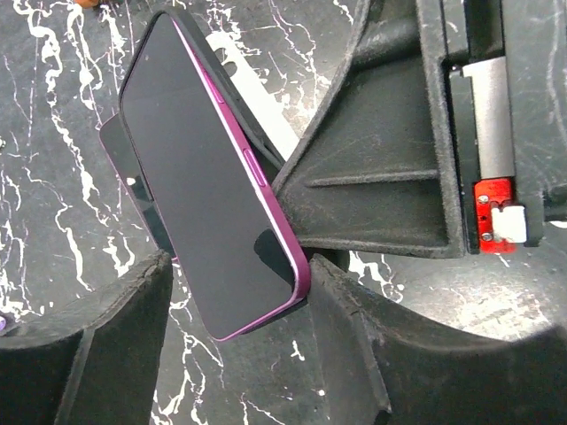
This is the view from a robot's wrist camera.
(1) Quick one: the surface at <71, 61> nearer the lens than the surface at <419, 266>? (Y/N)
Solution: N
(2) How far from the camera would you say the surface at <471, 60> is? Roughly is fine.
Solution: roughly 0.10 metres
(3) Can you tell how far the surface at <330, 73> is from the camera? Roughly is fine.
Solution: roughly 0.32 metres
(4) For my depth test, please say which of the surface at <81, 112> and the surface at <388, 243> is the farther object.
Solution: the surface at <81, 112>
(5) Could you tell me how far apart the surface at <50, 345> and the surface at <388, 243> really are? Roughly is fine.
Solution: roughly 0.10 metres
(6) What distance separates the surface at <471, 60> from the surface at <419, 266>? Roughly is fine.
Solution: roughly 0.21 metres
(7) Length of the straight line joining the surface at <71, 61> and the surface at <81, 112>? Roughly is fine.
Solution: roughly 0.06 metres
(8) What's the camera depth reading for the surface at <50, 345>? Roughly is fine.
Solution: roughly 0.06 metres
